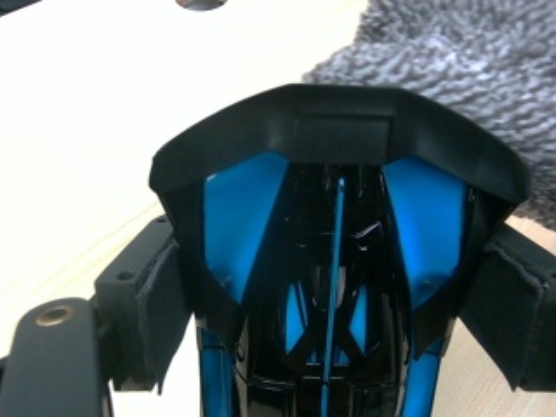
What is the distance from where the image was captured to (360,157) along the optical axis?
0.208 ft

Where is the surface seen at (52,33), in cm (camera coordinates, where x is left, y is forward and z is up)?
(18.3, 30.5, 14.2)

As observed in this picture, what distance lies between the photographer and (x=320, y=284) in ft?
0.266

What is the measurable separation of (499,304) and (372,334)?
0.026 metres

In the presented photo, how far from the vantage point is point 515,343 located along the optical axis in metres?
0.063

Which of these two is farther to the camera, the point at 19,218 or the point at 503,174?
the point at 19,218

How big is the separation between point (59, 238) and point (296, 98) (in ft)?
0.661

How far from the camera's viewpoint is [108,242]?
21.5cm

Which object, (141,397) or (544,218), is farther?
(141,397)

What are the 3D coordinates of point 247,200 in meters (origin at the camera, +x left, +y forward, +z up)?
(0.006, 0.076, 0.002)

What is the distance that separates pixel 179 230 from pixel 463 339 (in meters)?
0.176

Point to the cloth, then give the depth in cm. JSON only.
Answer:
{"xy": [523, 105], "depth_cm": 7.3}

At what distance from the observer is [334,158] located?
6.4 centimetres

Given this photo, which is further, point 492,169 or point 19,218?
point 19,218

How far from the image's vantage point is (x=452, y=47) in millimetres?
78

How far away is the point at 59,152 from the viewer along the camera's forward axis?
0.246 metres

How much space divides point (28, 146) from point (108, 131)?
0.167ft

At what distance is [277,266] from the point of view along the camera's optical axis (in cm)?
8.2
